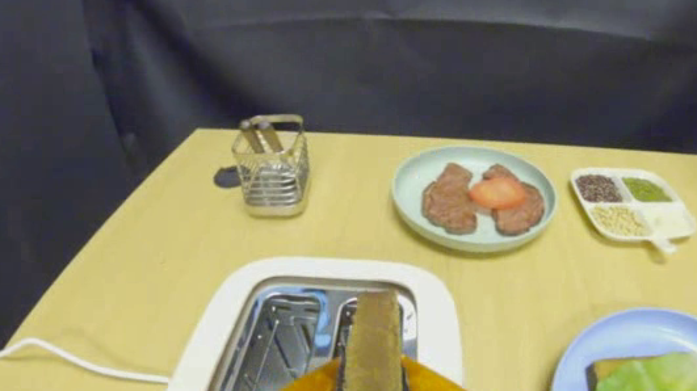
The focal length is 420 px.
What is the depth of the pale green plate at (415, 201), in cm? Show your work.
Actual span ≈ 20.8 cm
Opposite edges: (394, 200), (557, 200)
Apparent span = 557 − 394 = 163 px
Distance from the camera = focal length × actual span ÷ apparent span = 420 × 20.8 ÷ 163 = 53.6 cm
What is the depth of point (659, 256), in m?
0.43
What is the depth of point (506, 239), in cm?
43.5
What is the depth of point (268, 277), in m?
0.19
